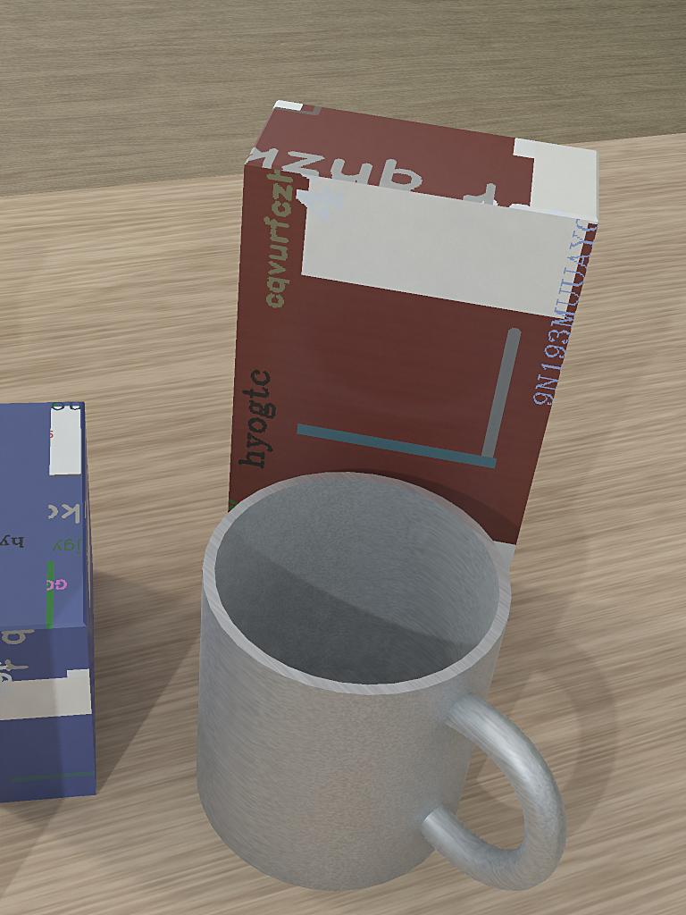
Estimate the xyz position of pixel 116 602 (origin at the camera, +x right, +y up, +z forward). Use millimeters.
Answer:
(-75, -48, 404)

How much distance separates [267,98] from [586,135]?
628 mm

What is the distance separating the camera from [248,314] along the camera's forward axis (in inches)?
12.96

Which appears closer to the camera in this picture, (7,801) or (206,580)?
(206,580)

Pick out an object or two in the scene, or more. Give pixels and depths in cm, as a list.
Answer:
- box (405, 305): 31.9 cm

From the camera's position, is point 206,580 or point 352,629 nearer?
point 206,580

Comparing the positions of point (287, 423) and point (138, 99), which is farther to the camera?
point (138, 99)

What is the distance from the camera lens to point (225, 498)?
448mm

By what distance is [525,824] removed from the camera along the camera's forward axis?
0.289m

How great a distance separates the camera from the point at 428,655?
1.193ft

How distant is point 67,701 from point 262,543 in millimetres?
66

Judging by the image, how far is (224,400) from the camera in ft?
1.617

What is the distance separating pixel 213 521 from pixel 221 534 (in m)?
0.125

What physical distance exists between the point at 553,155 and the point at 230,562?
0.450 feet

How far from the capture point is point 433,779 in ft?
1.023

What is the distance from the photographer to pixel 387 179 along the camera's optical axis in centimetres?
30.1

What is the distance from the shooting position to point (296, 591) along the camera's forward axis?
1.181 feet

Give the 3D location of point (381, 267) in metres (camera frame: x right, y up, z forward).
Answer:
(0.010, 0.049, 0.314)
